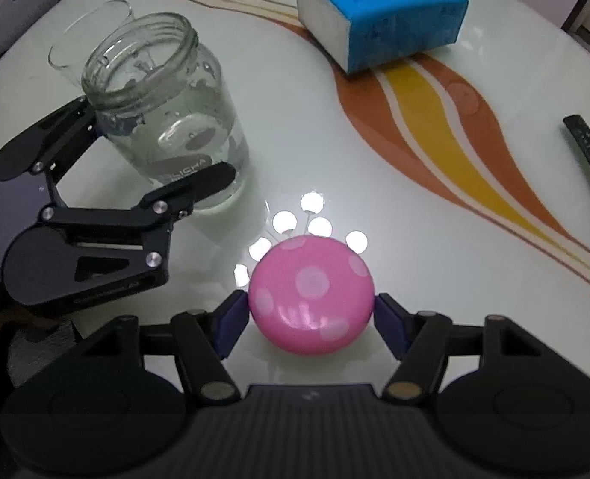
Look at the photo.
**Question:** What depth does the camera see the pink spotted cap @ (311,297) at? (in m) A rough figure will do. Reply in plain English.
**Answer:** About 0.13 m from the camera.

**Question:** distance from camera to the surface at (115,442)? (in m) A rough figure will do. Reply in plain English.
**Answer:** About 0.04 m from the camera.

**Question:** How long would a straight line from the surface at (115,442) to the pink spotted cap @ (311,297) be? (in m) A rough figure will do. Reply in plain English.
**Answer:** They're about 0.10 m apart.

**Question:** Estimate how far from the lens the surface at (455,308) is. (in m) A rough figure will do. Reply in plain English.
**Answer:** The camera is 0.20 m from the surface at (455,308).

**Question:** At what distance from the camera does the bench @ (394,165) appear? (in m) A rough figure will do. Reply in plain English.
**Answer:** 0.23 m from the camera.

**Question:** Could you work out the distance between the surface at (455,308) and the bench @ (394,165)? (in m) A rough figure will do. Reply in plain English.
**Answer:** Approximately 0.12 m.

**Question:** In three-dimensional space, how far apart are the surface at (392,269) and the surface at (525,178)? (in m) A rough figure will do. Reply in plain English.
**Answer:** Around 0.16 m, point to point.

**Question:** How far from the camera would you say the surface at (392,269) is? (in m) A rough figure will do. Reply in plain English.
**Answer:** Somewhere near 0.21 m.

